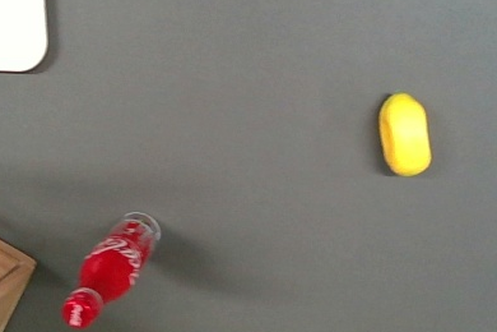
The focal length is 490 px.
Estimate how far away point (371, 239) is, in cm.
56.2
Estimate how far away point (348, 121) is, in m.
0.53
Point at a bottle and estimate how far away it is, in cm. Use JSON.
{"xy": [111, 267], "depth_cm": 46.1}
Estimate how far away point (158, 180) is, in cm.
56.1
